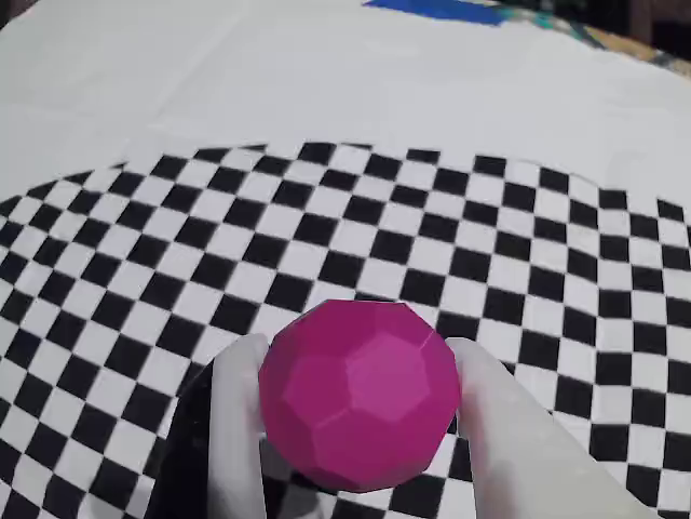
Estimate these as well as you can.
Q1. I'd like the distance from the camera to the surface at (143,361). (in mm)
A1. 247 millimeters.

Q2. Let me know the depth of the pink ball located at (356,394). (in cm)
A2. 9 centimeters.

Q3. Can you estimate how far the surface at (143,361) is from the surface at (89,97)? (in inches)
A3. 9 inches.

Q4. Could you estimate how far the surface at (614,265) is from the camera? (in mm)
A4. 305 millimeters.

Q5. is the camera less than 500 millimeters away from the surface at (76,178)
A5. Yes.

